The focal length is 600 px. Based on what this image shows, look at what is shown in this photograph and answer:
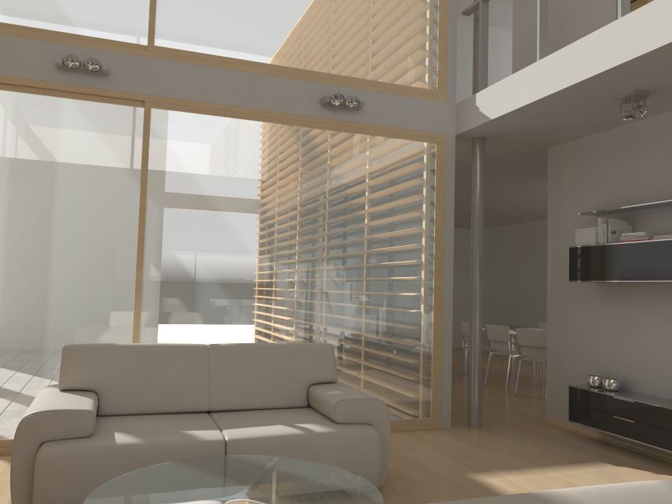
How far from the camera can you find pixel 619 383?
495cm

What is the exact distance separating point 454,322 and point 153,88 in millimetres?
10192

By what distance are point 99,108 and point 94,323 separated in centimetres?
163

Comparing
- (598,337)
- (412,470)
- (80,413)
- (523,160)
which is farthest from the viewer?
(523,160)

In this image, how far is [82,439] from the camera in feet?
10.2

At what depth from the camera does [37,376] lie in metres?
4.38

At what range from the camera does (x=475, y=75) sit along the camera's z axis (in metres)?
5.73

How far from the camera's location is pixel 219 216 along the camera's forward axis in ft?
15.9

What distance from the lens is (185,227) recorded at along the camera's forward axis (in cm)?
476

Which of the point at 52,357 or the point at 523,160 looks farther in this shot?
the point at 523,160

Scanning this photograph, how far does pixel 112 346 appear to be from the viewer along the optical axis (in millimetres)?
3798

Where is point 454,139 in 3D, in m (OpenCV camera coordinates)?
(1.11, -1.06, 5.64)

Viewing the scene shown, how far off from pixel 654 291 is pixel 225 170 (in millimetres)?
3564

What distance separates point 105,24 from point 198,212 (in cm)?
160

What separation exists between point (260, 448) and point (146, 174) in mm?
2410

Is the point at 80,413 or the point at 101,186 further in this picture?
the point at 101,186

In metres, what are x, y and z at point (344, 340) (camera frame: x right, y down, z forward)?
(0.07, 0.75, 5.17)

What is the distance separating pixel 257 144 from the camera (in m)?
4.99

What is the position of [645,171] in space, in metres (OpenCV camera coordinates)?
(2.53, -0.66, 4.93)

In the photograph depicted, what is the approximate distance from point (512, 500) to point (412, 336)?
4.30 m

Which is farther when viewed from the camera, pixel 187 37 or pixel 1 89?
pixel 187 37

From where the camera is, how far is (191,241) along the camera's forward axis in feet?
15.7

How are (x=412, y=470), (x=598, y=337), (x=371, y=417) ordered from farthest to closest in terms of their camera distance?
1. (x=598, y=337)
2. (x=412, y=470)
3. (x=371, y=417)
